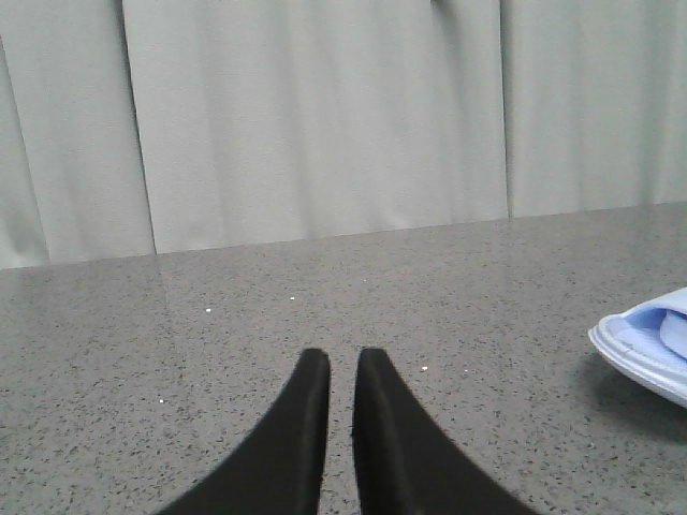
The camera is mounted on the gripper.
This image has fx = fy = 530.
- nearest pick (the point at (x=151, y=333), the point at (x=302, y=201)): point at (x=151, y=333)
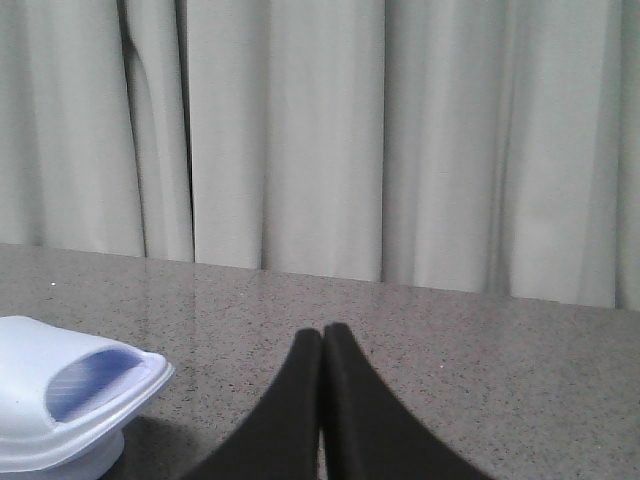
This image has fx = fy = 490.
- nearest pick (the point at (x=474, y=275), the point at (x=618, y=402)): point at (x=618, y=402)
